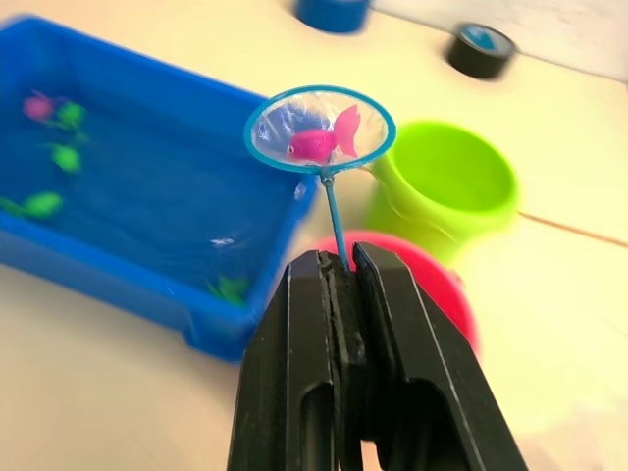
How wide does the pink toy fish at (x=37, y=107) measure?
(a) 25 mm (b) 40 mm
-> a
